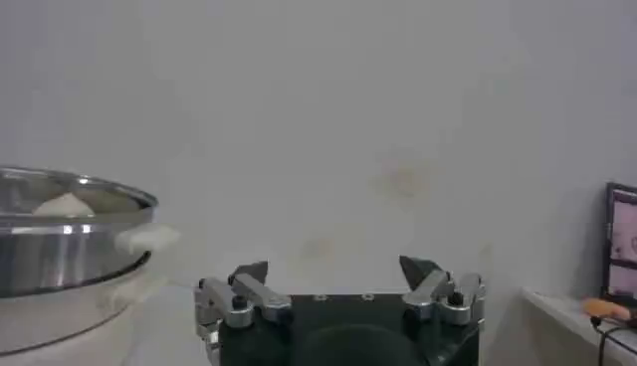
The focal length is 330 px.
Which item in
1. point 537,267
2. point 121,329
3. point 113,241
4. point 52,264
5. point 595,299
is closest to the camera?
point 52,264

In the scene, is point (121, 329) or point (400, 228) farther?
point (400, 228)

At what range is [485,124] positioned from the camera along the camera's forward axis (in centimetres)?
66.5

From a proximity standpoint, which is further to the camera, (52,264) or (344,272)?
(344,272)

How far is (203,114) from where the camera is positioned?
686 millimetres

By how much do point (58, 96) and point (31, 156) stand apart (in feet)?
0.477

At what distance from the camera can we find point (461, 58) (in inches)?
25.77

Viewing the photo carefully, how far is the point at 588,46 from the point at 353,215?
0.586 meters

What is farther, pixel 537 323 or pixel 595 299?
pixel 537 323

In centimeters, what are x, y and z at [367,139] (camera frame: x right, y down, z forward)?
(9.7, -9.9, 67.2)

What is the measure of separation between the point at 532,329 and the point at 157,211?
85.7 cm

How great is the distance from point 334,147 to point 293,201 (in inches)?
5.60

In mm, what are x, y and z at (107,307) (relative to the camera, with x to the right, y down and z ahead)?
(-234, 132, 353)

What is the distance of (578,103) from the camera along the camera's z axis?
25.95 inches

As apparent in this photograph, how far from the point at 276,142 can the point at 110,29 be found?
437 mm

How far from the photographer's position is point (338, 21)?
2.149 feet

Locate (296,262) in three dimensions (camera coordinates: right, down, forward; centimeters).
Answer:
(-5.3, 15.9, 69.6)

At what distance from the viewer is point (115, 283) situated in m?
0.353

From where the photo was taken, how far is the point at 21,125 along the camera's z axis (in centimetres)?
70.8

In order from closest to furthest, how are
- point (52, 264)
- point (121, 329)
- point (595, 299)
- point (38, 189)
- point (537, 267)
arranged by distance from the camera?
1. point (52, 264)
2. point (121, 329)
3. point (38, 189)
4. point (595, 299)
5. point (537, 267)

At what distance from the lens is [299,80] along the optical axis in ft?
2.193

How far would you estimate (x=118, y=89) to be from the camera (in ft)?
2.306

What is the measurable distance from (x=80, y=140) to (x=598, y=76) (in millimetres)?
1109
